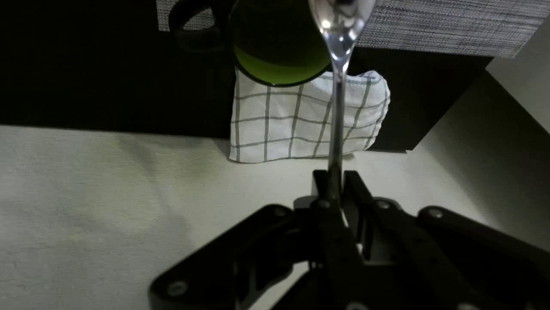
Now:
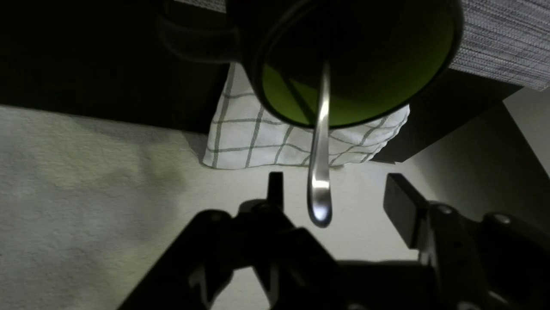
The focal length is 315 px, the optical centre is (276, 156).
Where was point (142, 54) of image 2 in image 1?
[175, 76]
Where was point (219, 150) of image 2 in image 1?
[240, 145]
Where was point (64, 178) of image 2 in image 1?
[129, 174]
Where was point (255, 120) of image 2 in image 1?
[264, 118]
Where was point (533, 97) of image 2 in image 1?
[520, 69]
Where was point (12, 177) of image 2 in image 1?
[96, 174]
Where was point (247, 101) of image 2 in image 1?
[254, 101]
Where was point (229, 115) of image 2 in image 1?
[242, 114]
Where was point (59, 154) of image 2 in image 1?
[125, 159]
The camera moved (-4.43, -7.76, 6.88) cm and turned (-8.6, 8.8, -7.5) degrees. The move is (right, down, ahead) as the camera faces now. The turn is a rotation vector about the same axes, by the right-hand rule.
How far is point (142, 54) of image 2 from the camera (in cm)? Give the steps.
Same point in image 1: (175, 76)
Lens distortion: small
Corrected for the turn = (175, 76) rotated by (8.6, -8.8, 7.5) degrees = (127, -2)
Parallax in y = -2 - 54 = -56 px
Pixels from centre = -2 - 156 = -158 px
Depth = (focal length * move down - pixels from centre * move ahead) / parallax = (315 * (-7.76) - (-158) * 6.88) / (-56) = (-2444.4 - (-1087.04)) / (-56) = -1357.36 / (-56) = 24.2 cm
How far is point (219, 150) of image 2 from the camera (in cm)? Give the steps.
Same point in image 1: (240, 145)
Lens distortion: small
Corrected for the turn = (240, 145) rotated by (8.6, -8.8, 7.5) degrees = (194, 88)
Parallax in y = 88 - 150 = -62 px
Pixels from centre = 88 - 156 = -68 px
Depth = (focal length * move down - pixels from centre * move ahead) / parallax = (315 * (-7.76) - (-68) * 6.88) / (-62) = (-2444.4 - (-467.84)) / (-62) = -1976.56 / (-62) = 31.9 cm
